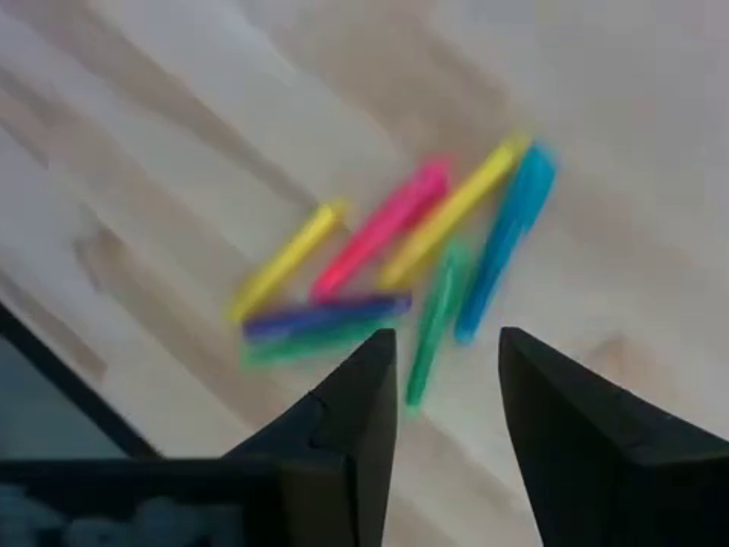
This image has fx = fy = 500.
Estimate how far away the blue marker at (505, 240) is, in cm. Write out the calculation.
Real size ≈ 8.7 cm
Opposite edges: (458, 340), (548, 151)
Apparent size = √((548 − 458)² + (340 − 151)²) = 209 px
Depth = focal length × real size ÷ apparent size = 500 × 8.7 ÷ 209 = 20.8 cm
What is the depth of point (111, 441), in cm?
30.1
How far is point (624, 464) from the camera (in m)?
0.060
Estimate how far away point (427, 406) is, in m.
0.233
